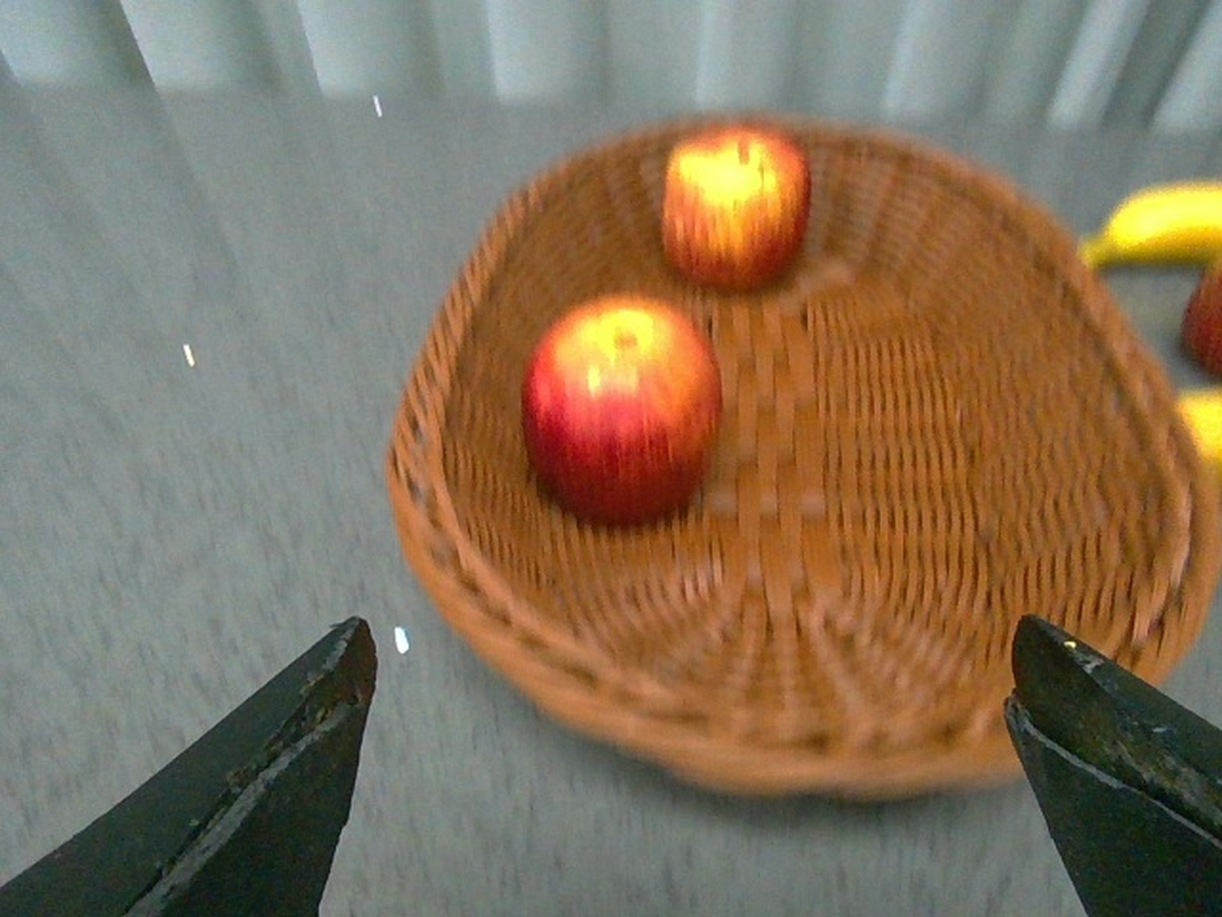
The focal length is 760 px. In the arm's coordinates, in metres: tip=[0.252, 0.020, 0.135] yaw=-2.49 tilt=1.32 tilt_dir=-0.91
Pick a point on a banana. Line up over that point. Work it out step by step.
Banana: pixel (1165, 224)
Where the gripper would land: below the picture
Error right in the picture ~ 0.277 m
Error up in the picture ~ 0.316 m
Picture right, in the arm's axes = (cos(yaw), sin(yaw)) = (cos(-2.49), sin(-2.49)) = (-0.795, -0.606)
Picture up, in the arm's axes = (-sin(yaw), cos(yaw)) = (0.606, -0.795)
Move = error right * picture right + error up * picture up = 0.277 * (-0.795, -0.606) + 0.316 * (0.606, -0.795) = (-0.029, -0.419) m
New position = tip + move = (0.252, 0.020) + (-0.029, -0.419) = (0.223, -0.399) m
Length of the move = sqrt((-0.029)**2 + (-0.419)**2) = 0.420 m
Lined up already (within 0.02 m)? 0.420 >= 0.02, so no
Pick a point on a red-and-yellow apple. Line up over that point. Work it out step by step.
Red-and-yellow apple: pixel (621, 386)
Where the gripper would land: below the picture
Error right in the picture ~ -0.007 m
Error up in the picture ~ 0.129 m
Picture right, in the arm's axes = (cos(yaw), sin(yaw)) = (cos(-2.49), sin(-2.49)) = (-0.795, -0.606)
Picture up, in the arm's axes = (-sin(yaw), cos(yaw)) = (0.606, -0.795)
Move = error right * picture right + error up * picture up = -0.007 * (-0.795, -0.606) + 0.129 * (0.606, -0.795) = (0.084, -0.098) m
New position = tip + move = (0.252, 0.020) + (0.084, -0.098) = (0.336, -0.078) m
Length of the move = sqrt(0.084**2 + (-0.098)**2) = 0.129 m
Lined up already (within 0.02 m)? 0.129 >= 0.02, so no
